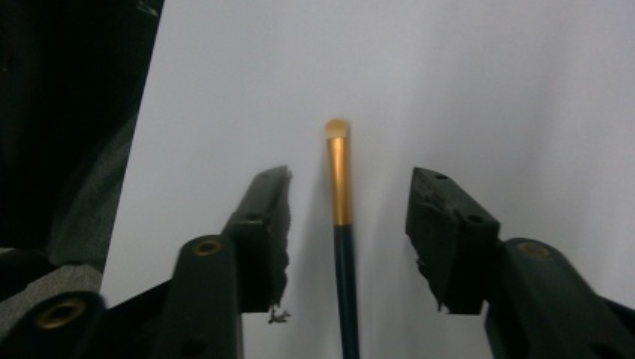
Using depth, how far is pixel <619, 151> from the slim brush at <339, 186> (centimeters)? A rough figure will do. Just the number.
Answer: 12
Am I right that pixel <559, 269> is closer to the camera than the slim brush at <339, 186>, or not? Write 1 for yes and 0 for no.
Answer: 1
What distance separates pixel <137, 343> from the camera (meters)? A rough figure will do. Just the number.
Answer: 0.06
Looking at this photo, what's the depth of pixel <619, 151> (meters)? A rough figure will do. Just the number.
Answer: 0.13
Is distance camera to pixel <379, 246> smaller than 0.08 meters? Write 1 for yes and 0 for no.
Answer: 0
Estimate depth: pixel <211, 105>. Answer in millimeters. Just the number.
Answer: 143
